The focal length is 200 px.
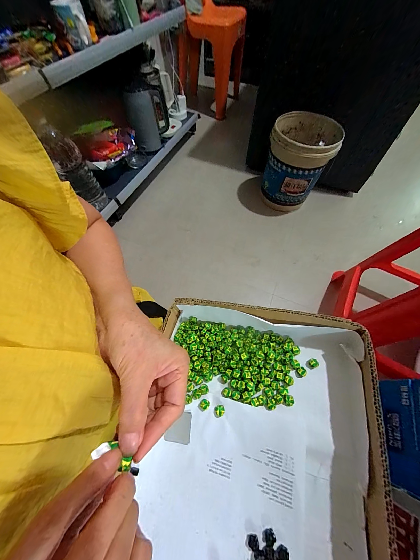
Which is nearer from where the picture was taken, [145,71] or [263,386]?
[263,386]

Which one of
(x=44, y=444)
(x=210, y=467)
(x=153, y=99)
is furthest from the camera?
(x=153, y=99)

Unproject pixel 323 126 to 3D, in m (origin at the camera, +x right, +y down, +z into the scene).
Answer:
(0.485, -0.654, 0.839)

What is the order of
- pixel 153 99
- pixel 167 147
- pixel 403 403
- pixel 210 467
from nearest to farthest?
pixel 210 467, pixel 403 403, pixel 153 99, pixel 167 147

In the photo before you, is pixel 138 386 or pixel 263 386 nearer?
pixel 138 386

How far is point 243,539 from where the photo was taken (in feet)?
0.719

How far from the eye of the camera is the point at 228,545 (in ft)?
0.713

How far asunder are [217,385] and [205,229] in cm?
77.5

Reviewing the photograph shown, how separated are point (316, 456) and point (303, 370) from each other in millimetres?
97

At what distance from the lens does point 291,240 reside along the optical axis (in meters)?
0.911

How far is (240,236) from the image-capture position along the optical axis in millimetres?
922

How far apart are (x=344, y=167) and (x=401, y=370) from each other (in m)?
0.947

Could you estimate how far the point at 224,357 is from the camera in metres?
0.308

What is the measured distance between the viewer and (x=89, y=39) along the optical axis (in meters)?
0.605

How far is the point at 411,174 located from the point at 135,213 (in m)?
1.704

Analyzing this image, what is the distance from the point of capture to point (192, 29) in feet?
3.221

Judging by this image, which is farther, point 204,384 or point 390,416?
point 390,416

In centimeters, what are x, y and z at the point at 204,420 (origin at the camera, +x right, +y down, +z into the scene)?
(-0.8, 19.8, 27.7)

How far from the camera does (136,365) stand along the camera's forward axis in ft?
0.527

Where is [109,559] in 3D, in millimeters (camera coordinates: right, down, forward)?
(-52, 145, 102)

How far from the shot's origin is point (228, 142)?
3.926ft

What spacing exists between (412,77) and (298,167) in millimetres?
411

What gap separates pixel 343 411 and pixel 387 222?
113.5 cm
